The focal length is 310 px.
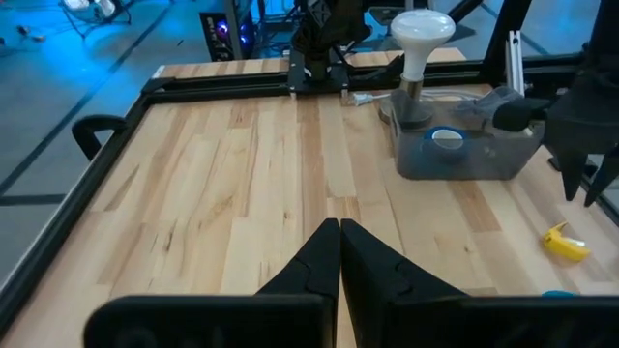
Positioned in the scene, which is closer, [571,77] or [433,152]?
[433,152]

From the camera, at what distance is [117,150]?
549 mm

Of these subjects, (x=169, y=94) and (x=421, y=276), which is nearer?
(x=421, y=276)

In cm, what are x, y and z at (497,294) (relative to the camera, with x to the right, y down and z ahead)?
(20.4, 12.8, 33.9)

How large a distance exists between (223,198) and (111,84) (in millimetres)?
2777

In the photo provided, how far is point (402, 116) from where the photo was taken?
0.55 m

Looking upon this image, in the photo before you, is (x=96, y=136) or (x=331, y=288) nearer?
(x=331, y=288)

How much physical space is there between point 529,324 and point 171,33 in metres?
4.00

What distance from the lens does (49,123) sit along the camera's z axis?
2.24m

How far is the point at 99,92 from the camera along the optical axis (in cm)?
253.0

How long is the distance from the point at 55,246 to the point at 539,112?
609 mm

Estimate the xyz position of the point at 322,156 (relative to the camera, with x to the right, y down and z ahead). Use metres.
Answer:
(0.018, -0.035, 0.520)

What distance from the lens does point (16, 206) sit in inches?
65.22

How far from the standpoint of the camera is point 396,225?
1.353 feet

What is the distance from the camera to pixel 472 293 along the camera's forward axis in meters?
0.34

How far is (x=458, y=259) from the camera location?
37.3 centimetres

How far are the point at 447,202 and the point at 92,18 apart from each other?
4553 millimetres

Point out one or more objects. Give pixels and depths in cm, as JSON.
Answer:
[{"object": "tape roll", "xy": [445, 138], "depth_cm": 41.6}, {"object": "white bulb", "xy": [422, 28], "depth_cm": 45.8}]
